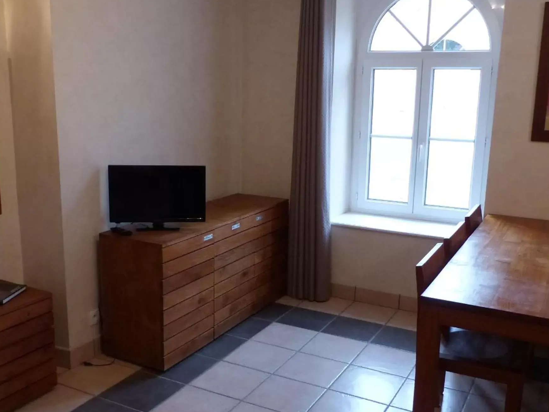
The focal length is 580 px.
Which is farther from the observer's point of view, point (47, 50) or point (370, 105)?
point (370, 105)

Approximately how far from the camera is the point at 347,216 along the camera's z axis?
443 cm

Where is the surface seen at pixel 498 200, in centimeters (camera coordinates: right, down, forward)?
(141, -3, 365)

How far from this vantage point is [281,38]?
4204 mm

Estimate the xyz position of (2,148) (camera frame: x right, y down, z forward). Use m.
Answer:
(-1.42, -0.30, 3.00)

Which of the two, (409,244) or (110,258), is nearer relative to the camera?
(110,258)

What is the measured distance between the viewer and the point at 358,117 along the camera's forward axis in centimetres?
443

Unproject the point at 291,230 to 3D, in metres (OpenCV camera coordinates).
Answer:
(0.13, 0.18, 4.17)

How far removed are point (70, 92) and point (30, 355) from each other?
1334 millimetres

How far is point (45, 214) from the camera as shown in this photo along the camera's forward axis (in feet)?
9.94

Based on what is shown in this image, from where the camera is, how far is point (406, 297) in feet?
13.5

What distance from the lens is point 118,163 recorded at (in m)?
3.34

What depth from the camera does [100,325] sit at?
10.9ft

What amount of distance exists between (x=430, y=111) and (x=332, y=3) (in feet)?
3.41

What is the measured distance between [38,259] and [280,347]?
148 centimetres

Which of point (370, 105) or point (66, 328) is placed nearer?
point (66, 328)

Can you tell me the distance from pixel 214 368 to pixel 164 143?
4.73 feet

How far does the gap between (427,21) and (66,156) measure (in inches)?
104

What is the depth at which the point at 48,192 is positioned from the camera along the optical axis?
300 centimetres

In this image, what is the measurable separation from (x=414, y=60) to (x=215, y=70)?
1.42 m

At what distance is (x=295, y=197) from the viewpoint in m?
4.11
